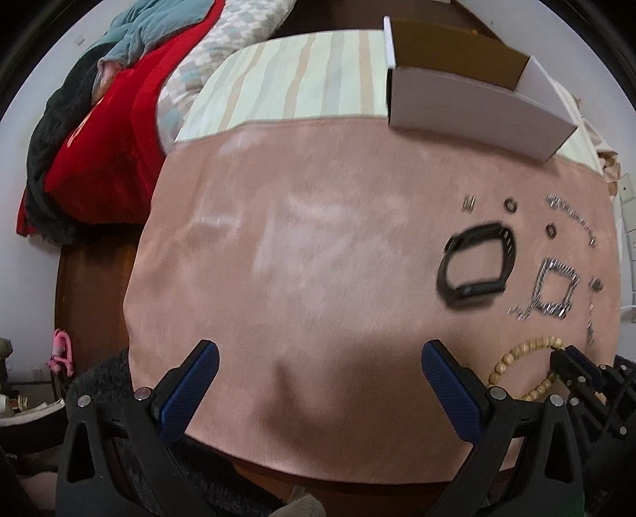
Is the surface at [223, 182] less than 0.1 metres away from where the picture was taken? Nope.
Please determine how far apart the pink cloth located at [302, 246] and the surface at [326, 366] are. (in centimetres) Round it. 9 centimetres.
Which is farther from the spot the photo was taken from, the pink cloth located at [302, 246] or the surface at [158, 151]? The surface at [158, 151].
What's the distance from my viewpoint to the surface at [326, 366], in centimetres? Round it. 16 centimetres.
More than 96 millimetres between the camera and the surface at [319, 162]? Yep.
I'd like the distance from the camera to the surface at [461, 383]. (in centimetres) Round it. 7 centimetres.
